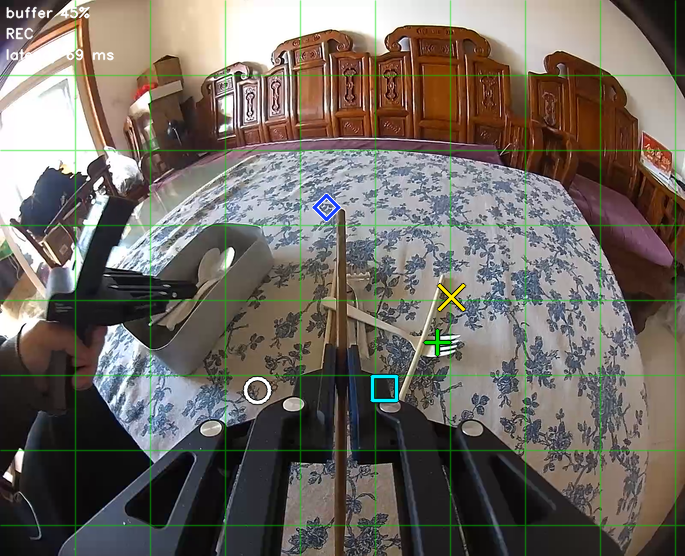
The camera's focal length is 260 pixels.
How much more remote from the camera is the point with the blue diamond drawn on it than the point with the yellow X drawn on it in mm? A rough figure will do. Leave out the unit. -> 164
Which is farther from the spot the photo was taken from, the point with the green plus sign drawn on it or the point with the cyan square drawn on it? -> point with the green plus sign drawn on it
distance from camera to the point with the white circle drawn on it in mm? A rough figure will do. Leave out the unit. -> 229
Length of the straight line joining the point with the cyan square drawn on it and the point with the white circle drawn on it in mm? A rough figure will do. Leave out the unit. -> 176
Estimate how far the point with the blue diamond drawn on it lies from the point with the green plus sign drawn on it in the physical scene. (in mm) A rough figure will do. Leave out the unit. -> 306
